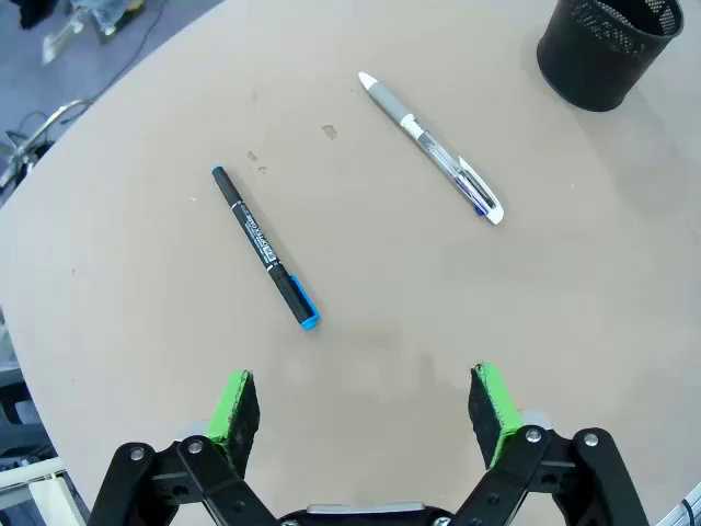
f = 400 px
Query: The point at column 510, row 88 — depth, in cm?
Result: About 25.4 cm.
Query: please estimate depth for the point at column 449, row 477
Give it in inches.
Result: 8.9 in.
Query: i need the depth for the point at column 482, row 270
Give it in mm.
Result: Maybe 241 mm.
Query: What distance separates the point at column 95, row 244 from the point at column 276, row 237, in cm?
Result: Roughly 16.7 cm.
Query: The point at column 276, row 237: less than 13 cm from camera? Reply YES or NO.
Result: NO
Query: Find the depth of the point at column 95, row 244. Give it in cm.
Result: Roughly 28.8 cm.
